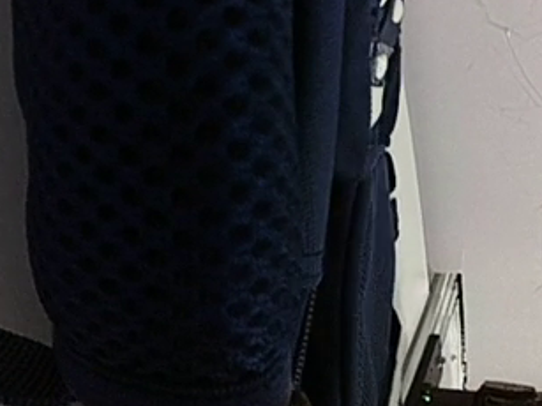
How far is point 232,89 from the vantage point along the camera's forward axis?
2.67 inches

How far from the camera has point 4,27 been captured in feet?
0.594

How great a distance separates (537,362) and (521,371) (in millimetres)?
27

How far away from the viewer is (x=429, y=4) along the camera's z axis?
22.51 inches

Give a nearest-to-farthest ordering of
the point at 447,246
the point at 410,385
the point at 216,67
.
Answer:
1. the point at 216,67
2. the point at 410,385
3. the point at 447,246

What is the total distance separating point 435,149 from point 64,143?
619 mm

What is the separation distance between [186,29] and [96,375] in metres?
0.048

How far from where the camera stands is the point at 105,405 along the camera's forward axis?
0.077 m

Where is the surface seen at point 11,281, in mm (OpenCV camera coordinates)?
(-87, 29, 191)

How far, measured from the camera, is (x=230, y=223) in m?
0.071

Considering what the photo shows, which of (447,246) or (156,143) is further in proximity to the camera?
(447,246)

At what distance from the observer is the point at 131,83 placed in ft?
0.218

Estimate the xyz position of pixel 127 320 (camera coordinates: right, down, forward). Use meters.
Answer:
(-0.018, 0.015, 0.075)

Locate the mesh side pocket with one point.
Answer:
(173, 136)

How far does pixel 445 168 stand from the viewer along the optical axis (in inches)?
25.95

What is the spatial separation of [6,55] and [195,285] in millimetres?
148

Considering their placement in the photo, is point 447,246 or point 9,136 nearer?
point 9,136

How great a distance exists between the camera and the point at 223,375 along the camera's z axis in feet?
0.246
